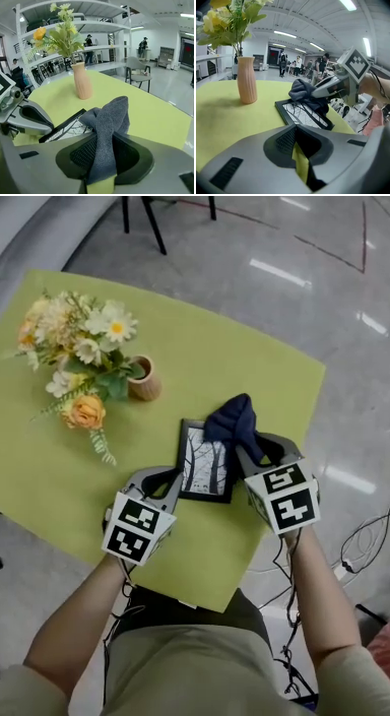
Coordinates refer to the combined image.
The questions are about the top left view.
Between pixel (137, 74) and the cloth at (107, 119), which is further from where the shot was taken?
pixel (137, 74)
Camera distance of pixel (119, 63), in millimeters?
around 1588 millimeters
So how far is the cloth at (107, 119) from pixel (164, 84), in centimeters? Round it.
around 266 centimeters
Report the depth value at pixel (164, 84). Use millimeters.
around 1635 millimeters
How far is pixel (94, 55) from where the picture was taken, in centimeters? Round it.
around 420 centimeters
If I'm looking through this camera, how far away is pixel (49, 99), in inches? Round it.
around 13 inches
